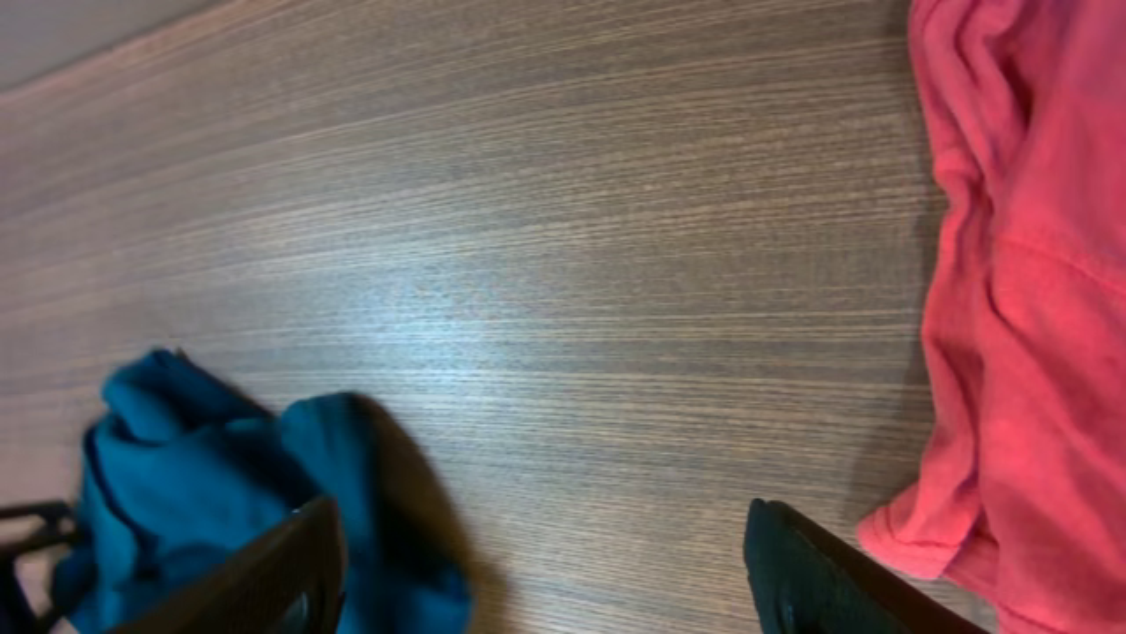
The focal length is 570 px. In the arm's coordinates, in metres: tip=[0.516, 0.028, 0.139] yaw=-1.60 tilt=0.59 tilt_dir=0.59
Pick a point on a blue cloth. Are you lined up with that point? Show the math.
Blue cloth: pixel (201, 469)
Spot straight below the gripper: (690, 418)
Gap right in the image ~ -0.248 m
Gap up in the image ~ -0.039 m
Image right, in the arm's axes = (cos(yaw), sin(yaw)) = (cos(-1.60), sin(-1.60)) = (-0.029, -1.000)
Image up, in the arm's axes = (-sin(yaw), cos(yaw)) = (1.000, -0.029)
Move = gap right * image right + gap up * image up = -0.248 * (-0.029, -1.000) + (-0.039) * (1.000, -0.029) = (-0.032, 0.249) m
New position = tip + move = (0.516, 0.028) + (-0.032, 0.249) = (0.484, 0.277) m
Distance to move = sqrt((-0.032)**2 + 0.249**2) = 0.251 m
Lined up (within 0.02 m)? 0.251 >= 0.02, so no
